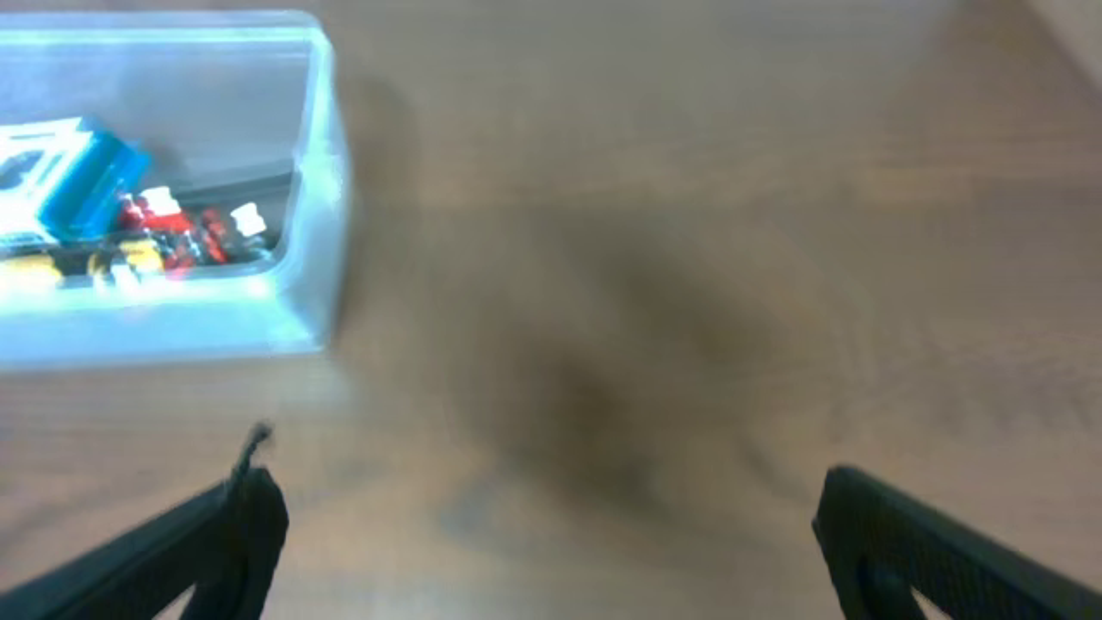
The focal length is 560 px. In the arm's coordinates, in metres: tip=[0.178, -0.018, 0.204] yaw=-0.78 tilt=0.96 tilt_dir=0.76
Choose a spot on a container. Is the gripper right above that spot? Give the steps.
Container: pixel (204, 85)
Where the gripper would land: (531, 594)
Gap right in the picture ≈ -0.217 m
Gap up in the picture ≈ 0.285 m
Picture right, in the arm's axes = (cos(yaw), sin(yaw)) = (cos(-0.78), sin(-0.78)) = (0.711, -0.703)
Picture up, in the arm's axes = (-sin(yaw), cos(yaw)) = (0.703, 0.711)
Move = gap right × picture right + gap up × picture up = -0.217 × (0.711, -0.703) + 0.285 × (0.703, 0.711) = (0.046, 0.355) m
Target = tip + move = (0.178, -0.018) + (0.046, 0.355) = (0.224, 0.337) m
Distance to move = √(0.046² + 0.355²) = 0.358 m
Lined up (within 0.02 m)? 0.358 ≥ 0.02, so no
